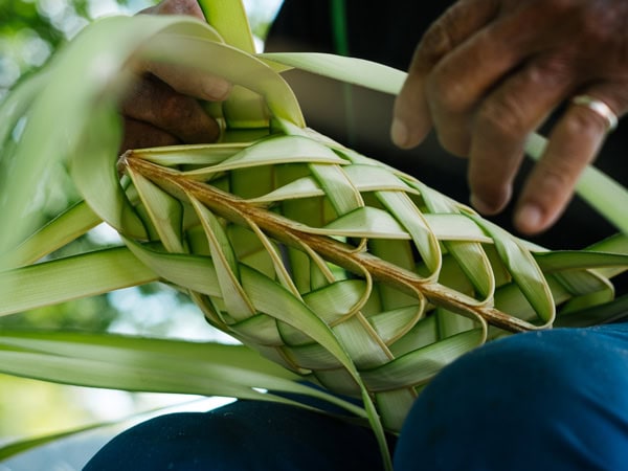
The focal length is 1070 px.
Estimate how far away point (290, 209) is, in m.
0.56
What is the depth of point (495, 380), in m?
0.45
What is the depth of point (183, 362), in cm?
61.1
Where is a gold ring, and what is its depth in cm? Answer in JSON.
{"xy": [598, 110], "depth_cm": 44.7}
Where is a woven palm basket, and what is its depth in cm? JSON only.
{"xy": [326, 245], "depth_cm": 53.8}
